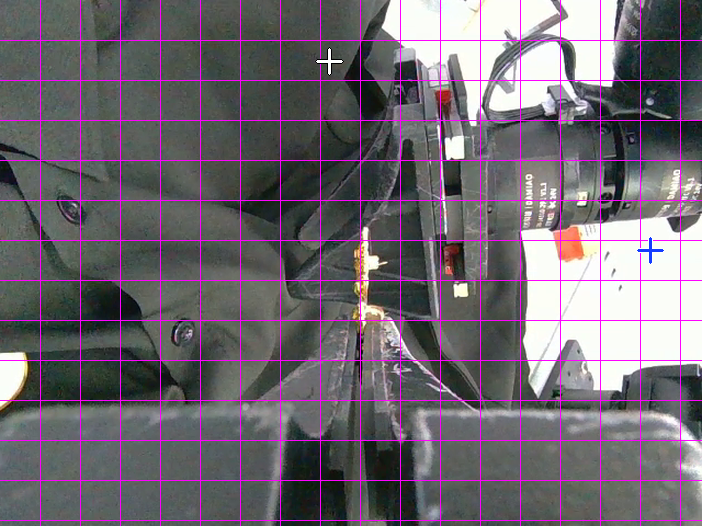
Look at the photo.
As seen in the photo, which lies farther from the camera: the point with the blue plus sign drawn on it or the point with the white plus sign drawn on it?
The point with the blue plus sign drawn on it.
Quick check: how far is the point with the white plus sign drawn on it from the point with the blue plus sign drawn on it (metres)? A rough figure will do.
0.59 metres.
